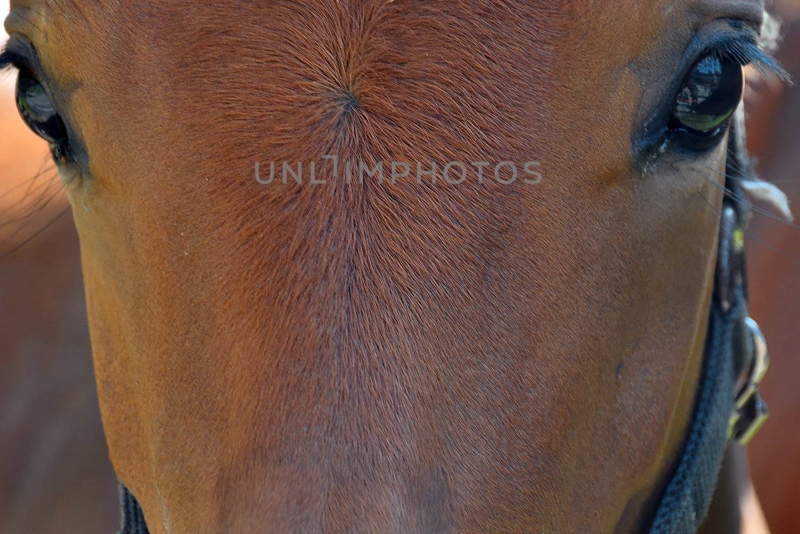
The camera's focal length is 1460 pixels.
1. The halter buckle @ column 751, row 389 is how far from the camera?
505 mm
